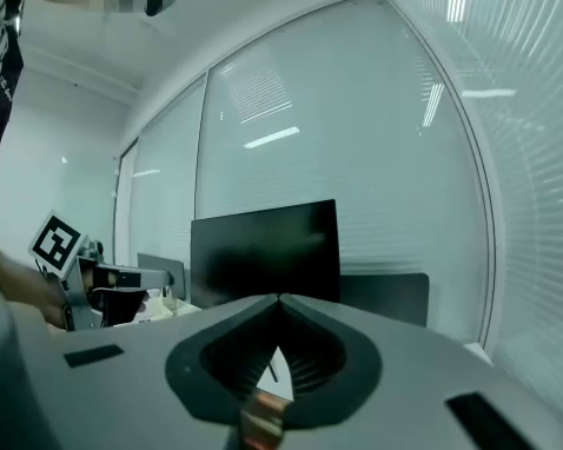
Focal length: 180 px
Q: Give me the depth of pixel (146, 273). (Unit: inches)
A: 8.0 in.
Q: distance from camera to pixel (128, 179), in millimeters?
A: 1733 mm.
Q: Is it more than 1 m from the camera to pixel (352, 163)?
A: No.
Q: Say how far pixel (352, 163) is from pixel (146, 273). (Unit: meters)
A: 0.623 m.
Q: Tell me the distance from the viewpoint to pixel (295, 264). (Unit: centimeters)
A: 45.5 cm.
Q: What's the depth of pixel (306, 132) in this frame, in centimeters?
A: 64.5 cm.
